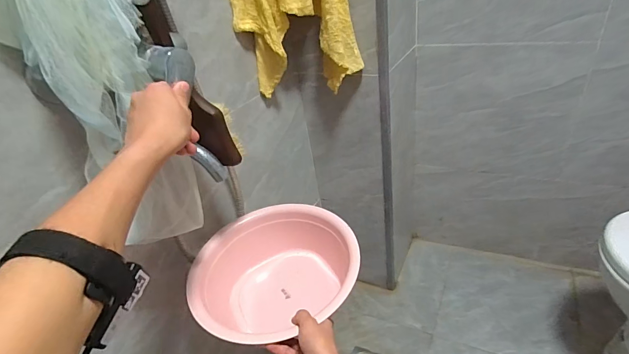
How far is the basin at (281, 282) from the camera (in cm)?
60.1
